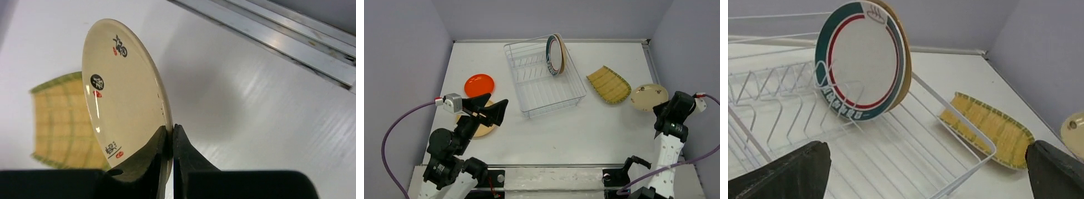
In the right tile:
Along the gripper's pointing direction, the tan-edged plate located at 909,61 lies ahead of the fingertips by three hundred twenty millimetres.
Aligning the TCP with the tan-edged plate located at 909,61 requires a shift to the left.
